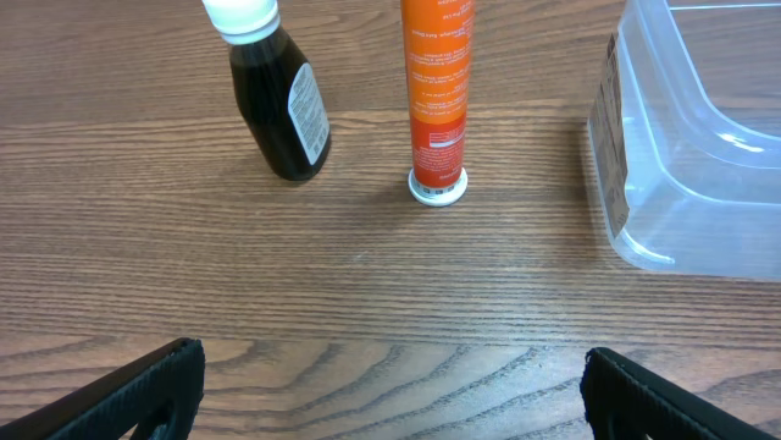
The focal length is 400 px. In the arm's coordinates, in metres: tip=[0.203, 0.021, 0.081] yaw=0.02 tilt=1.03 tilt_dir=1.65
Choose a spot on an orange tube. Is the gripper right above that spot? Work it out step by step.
Orange tube: pixel (437, 20)
Where the gripper would land: (408, 413)
Error right in the image ~ 0.017 m
Error up in the image ~ 0.111 m
Image right, in the arm's axes = (cos(yaw), sin(yaw)) = (cos(0.02), sin(0.02)) = (1.000, 0.020)
Image up, in the arm's axes = (-sin(yaw), cos(yaw)) = (-0.020, 1.000)
Move = error right * image right + error up * image up = 0.017 * (1.000, 0.020) + 0.111 * (-0.020, 1.000) = (0.015, 0.111) m
Target = tip + move = (0.203, 0.021) + (0.015, 0.111) = (0.218, 0.132) m
Length of the move = sqrt(0.015**2 + 0.111**2) = 0.112 m
Lined up (within 0.02 m)? 0.112 >= 0.02, so no
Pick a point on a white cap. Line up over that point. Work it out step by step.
White cap: pixel (239, 23)
Where the gripper would land: (408, 413)
Error right in the image ~ -0.065 m
Error up in the image ~ 0.139 m
Image right, in the arm's axes = (cos(yaw), sin(yaw)) = (cos(0.02), sin(0.02)) = (1.000, 0.020)
Image up, in the arm's axes = (-sin(yaw), cos(yaw)) = (-0.020, 1.000)
Move = error right * image right + error up * image up = -0.065 * (1.000, 0.020) + 0.139 * (-0.020, 1.000) = (-0.068, 0.138) m
Target = tip + move = (0.203, 0.021) + (-0.068, 0.138) = (0.135, 0.159) m
Length of the move = sqrt((-0.068)**2 + 0.138**2) = 0.154 m
Lined up before moving (within 0.02 m)? 0.154 >= 0.02, so no
